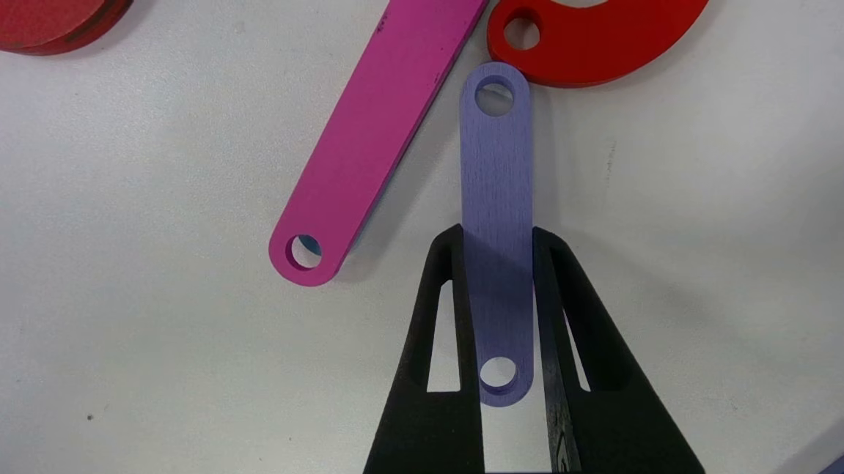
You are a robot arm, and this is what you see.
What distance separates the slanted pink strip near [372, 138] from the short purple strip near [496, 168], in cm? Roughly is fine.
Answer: Best guess: 3 centimeters.
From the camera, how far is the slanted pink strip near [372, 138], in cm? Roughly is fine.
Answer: Somewhere near 12 centimeters.
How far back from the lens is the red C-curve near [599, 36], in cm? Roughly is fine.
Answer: Depth: 12 centimeters.
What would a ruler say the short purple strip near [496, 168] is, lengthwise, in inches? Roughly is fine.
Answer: It's 3 inches long.
